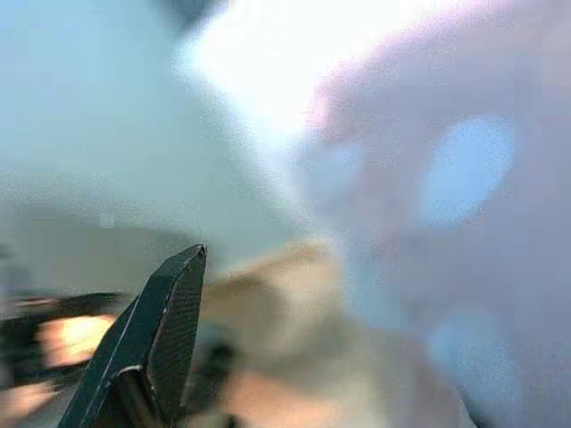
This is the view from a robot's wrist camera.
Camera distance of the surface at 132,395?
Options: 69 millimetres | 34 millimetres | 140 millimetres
69 millimetres
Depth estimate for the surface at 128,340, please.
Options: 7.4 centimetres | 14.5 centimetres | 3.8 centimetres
7.4 centimetres
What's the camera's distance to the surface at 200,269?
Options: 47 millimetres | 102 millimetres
102 millimetres
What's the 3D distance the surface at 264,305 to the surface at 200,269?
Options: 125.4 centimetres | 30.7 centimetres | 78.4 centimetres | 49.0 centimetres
78.4 centimetres
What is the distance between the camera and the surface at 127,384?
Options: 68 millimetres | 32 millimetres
68 millimetres
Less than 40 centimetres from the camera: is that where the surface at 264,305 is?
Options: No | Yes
No
